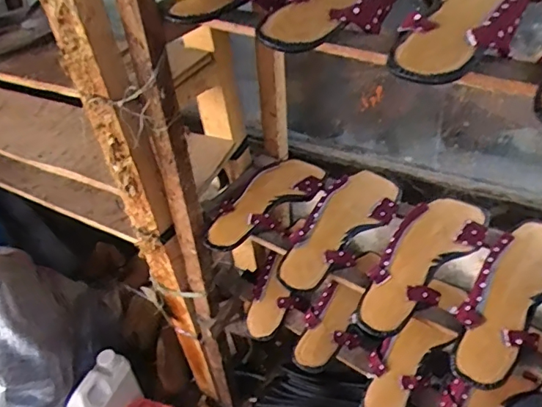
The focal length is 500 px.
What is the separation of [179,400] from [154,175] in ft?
2.20

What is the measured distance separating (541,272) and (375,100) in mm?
336

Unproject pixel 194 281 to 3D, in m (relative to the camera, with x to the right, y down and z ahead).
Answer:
(-0.119, 0.122, 0.771)

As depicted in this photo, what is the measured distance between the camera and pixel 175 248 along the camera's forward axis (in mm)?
732

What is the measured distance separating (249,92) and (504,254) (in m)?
0.52

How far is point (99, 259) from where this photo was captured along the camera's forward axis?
127.4cm

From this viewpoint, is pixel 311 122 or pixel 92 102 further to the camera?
pixel 311 122

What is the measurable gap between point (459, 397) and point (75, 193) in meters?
0.82

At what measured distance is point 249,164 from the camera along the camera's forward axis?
856 mm

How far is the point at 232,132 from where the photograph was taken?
0.79 m

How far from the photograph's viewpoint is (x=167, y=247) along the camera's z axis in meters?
0.73

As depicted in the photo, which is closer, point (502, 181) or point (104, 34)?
point (104, 34)

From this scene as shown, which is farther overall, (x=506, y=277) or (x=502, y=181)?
(x=502, y=181)

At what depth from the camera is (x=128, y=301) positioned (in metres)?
1.17

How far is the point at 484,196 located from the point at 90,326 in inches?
33.52

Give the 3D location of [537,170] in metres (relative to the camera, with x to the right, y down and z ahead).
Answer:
(0.374, -0.047, 0.704)

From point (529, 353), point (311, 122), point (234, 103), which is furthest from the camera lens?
point (311, 122)

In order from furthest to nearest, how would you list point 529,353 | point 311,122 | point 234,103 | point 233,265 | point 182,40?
point 233,265 > point 311,122 > point 234,103 > point 182,40 > point 529,353

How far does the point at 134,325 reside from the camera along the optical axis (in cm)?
116.9

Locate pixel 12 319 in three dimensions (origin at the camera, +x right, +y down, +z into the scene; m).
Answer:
(-0.490, 0.219, 0.931)

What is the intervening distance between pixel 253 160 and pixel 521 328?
492mm

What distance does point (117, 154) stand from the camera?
0.62m

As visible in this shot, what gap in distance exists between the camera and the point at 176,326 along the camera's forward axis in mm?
890
